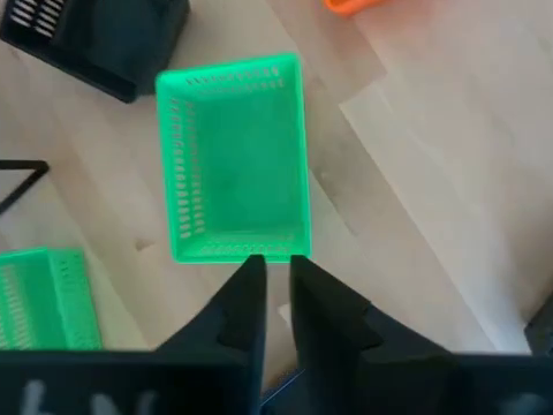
How much do the fingers need to go left or right to get in line with the green basket located at (27, 286)? Tell me briefly. -> 24.4 centimeters to the left, more or less.
Left/right offset of the black basket located at (106, 39) with respect to the end effector? Tell me briefly. -> About 14.0 centimeters to the left.
up/down in my cam frame to face the black basket located at (106, 39)
Tell me briefly. -> Up in the wrist-cam view.
Forward distance along the tool axis, fingertips to the black basket located at (106, 39)? Tell me briefly. -> Roughly 29.4 centimeters ahead of the tips.
